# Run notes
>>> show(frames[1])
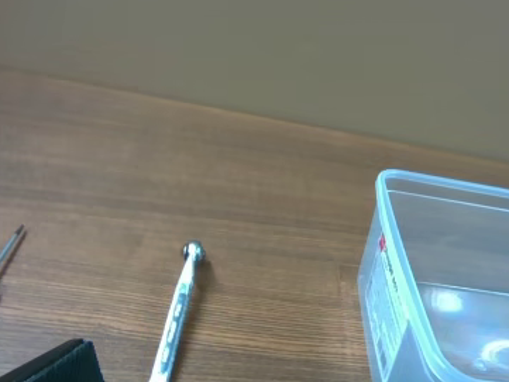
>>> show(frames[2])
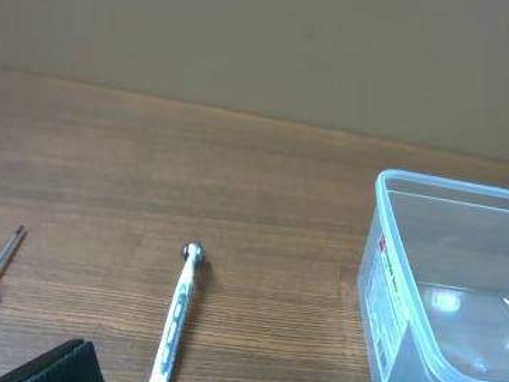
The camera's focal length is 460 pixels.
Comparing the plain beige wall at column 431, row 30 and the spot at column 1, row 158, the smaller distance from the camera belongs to the spot at column 1, row 158.
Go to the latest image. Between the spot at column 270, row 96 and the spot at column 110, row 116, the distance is 194 millimetres.
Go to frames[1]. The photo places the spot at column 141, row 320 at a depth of 306 millimetres.
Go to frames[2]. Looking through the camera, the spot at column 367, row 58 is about 563 millimetres away.
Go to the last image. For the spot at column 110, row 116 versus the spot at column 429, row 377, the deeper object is the spot at column 110, row 116.
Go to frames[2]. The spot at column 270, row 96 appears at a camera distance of 603 millimetres.
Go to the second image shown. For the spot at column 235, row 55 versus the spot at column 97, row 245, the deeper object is the spot at column 235, row 55.
